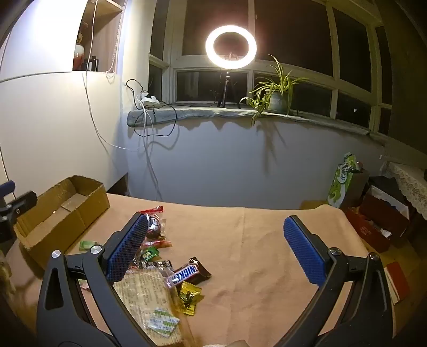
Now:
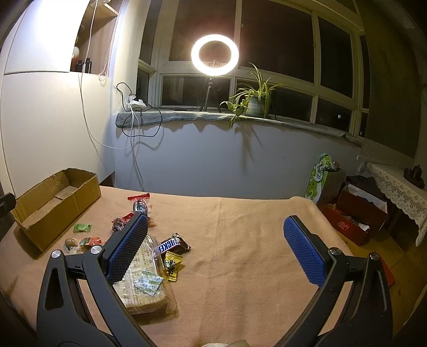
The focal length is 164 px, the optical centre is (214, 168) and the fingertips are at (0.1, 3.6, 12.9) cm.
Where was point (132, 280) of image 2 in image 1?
[143, 319]
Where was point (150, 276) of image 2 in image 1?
[164, 316]
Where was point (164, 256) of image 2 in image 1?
[180, 287]
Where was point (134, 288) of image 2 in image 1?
[146, 328]
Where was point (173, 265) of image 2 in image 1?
[190, 298]
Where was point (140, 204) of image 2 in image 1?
[152, 221]
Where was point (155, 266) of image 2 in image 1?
[170, 301]
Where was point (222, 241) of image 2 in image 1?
[247, 266]
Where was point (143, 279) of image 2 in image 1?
[156, 320]
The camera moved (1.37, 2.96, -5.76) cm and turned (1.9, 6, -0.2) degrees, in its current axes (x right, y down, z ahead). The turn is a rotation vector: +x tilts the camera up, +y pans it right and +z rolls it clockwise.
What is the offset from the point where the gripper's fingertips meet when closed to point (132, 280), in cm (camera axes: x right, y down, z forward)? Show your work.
Match in image 1: (143, 319)
Lens distortion: too large to triangulate
Estimated depth ≈ 15.0 cm
Right of the camera ≈ -10.2 cm
Down from the camera ≈ 14.0 cm
From the fingertips = (right, down, depth) − fingertips = (-10.2, 14.0, 15.0) − (0.1, 3.6, 12.9) = (-10.3, 10.4, 2.1) cm
Between the fingers? no
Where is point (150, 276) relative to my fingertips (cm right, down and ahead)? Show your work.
Match in image 1: (164, 316)
Lens distortion: too large to triangulate
Estimated depth ≈ 16.2 cm
Right of the camera ≈ -8.0 cm
Down from the camera ≈ 13.6 cm
From the fingertips = (right, down, depth) − fingertips = (-8.0, 13.6, 16.2) − (0.1, 3.6, 12.9) = (-8.1, 10.0, 3.3) cm
Between the fingers? no
